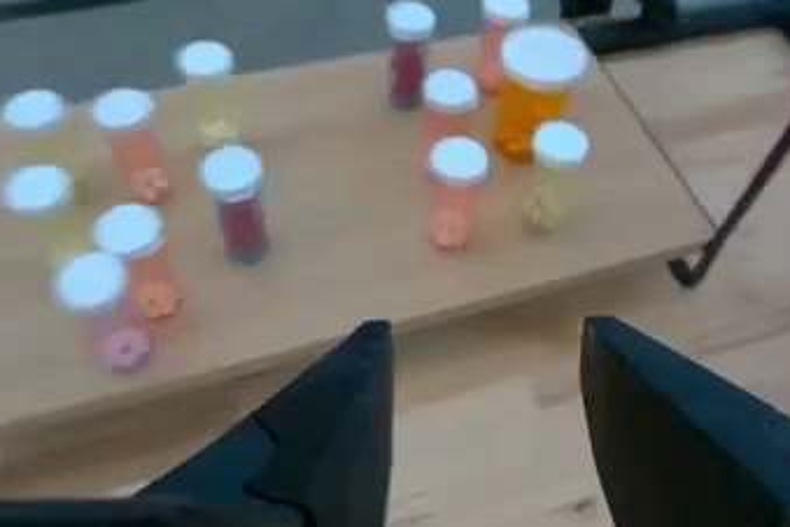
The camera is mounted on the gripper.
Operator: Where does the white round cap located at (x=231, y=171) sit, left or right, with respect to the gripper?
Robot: left
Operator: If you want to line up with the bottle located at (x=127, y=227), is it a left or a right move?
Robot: left
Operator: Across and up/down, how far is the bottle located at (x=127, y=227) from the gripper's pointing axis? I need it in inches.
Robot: left: 5.2, down: 2.1
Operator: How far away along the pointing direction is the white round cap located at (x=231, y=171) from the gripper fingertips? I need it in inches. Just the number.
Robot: 9.5
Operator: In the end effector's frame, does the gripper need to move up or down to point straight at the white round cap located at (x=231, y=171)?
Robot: down
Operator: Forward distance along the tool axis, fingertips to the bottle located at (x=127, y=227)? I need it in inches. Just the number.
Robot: 7.7
